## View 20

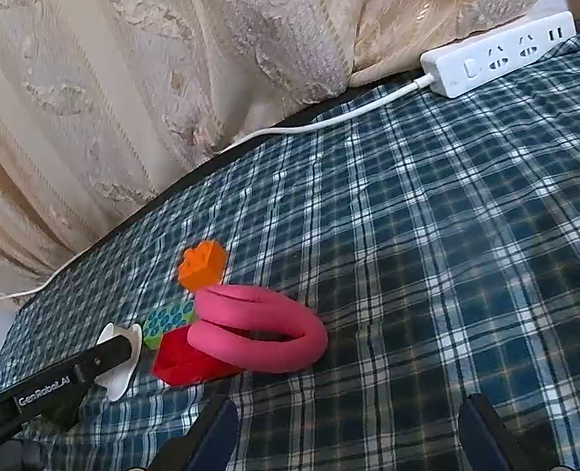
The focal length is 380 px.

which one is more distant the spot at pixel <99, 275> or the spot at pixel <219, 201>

the spot at pixel <99, 275>

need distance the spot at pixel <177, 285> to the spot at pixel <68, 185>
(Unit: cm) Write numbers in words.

thirty-five centimetres

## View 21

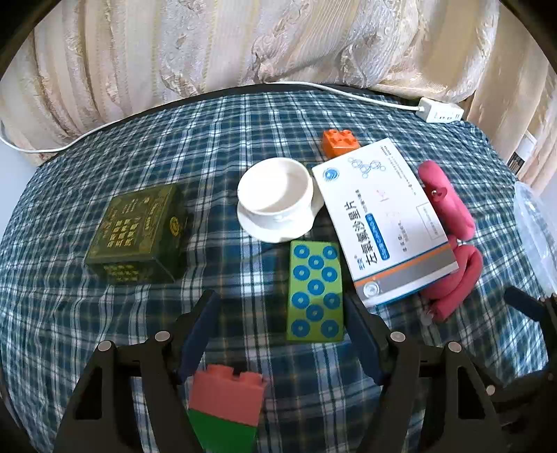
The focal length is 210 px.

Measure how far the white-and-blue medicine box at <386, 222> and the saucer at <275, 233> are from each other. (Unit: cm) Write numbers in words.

seven centimetres

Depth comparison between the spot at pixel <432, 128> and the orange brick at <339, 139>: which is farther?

the spot at pixel <432, 128>

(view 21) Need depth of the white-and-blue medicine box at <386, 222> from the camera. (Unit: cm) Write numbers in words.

eleven centimetres

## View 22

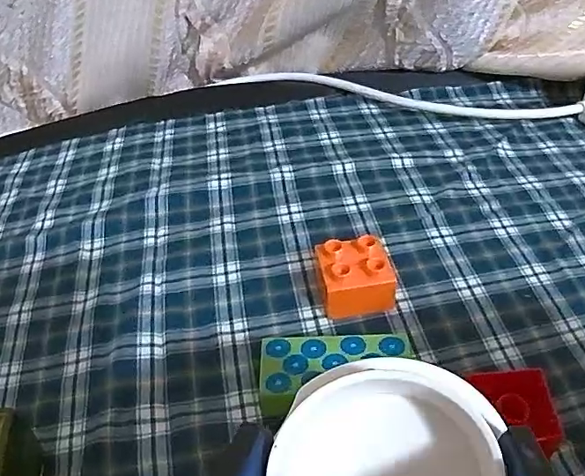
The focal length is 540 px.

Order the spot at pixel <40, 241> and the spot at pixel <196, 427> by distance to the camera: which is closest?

the spot at pixel <196, 427>

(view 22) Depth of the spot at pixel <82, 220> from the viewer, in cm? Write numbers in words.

thirty-one centimetres

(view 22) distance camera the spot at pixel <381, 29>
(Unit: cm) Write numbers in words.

thirty-nine centimetres

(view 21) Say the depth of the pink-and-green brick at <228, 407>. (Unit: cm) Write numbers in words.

seven centimetres

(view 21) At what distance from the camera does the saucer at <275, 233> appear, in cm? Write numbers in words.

fourteen centimetres

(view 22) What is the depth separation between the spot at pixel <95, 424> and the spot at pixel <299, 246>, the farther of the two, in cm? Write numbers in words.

eight centimetres

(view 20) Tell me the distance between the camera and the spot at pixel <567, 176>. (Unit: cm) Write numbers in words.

eighteen centimetres

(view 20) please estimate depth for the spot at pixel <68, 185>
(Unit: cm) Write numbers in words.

fifty-three centimetres

